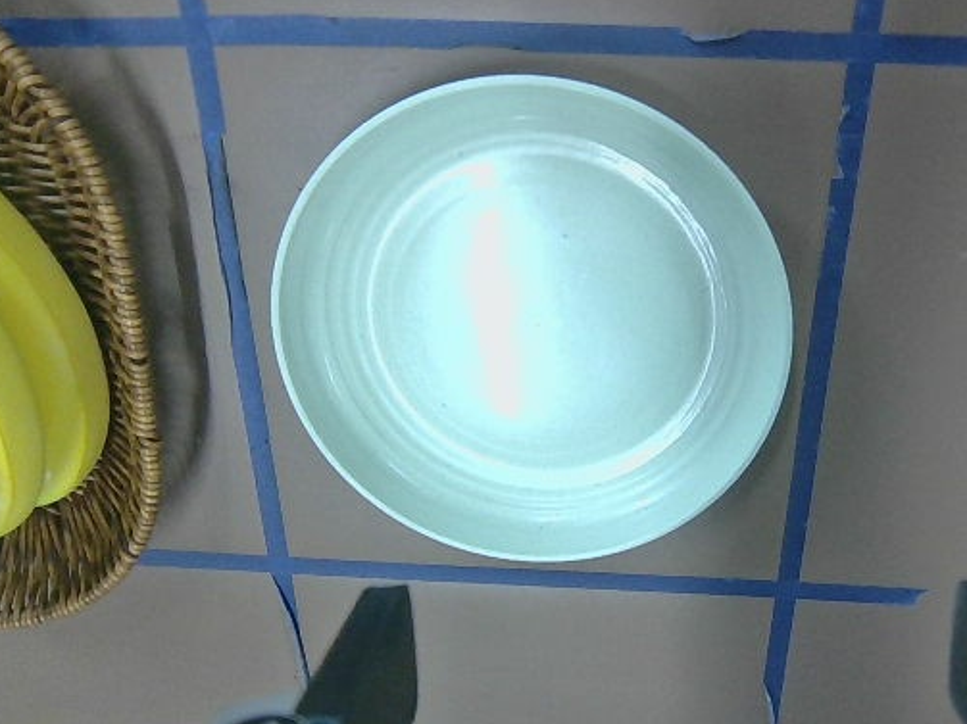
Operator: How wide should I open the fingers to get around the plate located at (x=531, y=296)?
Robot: ~19.4cm.
